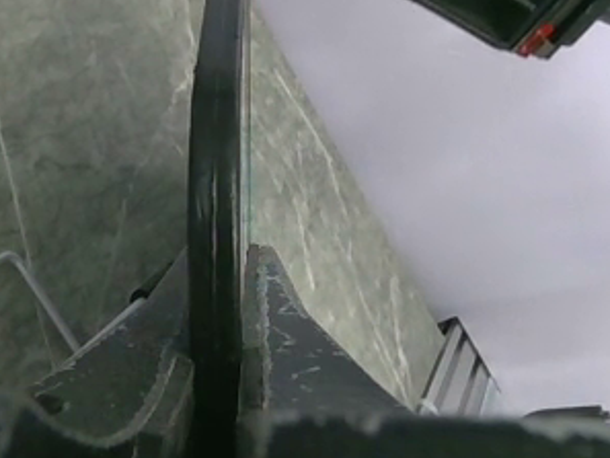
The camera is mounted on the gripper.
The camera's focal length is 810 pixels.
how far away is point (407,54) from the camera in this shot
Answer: 0.767 meters.
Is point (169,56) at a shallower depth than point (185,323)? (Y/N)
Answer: N.
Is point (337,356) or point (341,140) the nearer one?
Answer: Point (337,356).
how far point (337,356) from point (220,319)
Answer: 0.014 meters.
